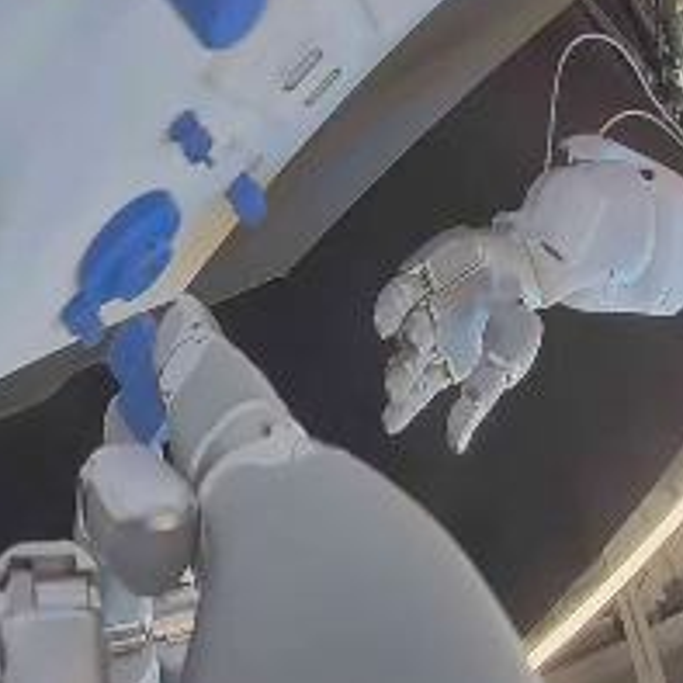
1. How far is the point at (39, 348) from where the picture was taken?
0.231 m from the camera.
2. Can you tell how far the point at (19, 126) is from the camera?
Around 0.108 m.
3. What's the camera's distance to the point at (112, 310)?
Around 0.293 m.
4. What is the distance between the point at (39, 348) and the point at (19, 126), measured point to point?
My estimate is 0.157 m.
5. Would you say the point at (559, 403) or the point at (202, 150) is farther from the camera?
The point at (559, 403) is the farther one.
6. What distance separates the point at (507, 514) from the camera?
1.178 m from the camera.
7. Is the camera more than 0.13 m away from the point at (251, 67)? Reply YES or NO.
YES
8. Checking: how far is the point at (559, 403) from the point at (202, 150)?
I'd say 1.165 m.
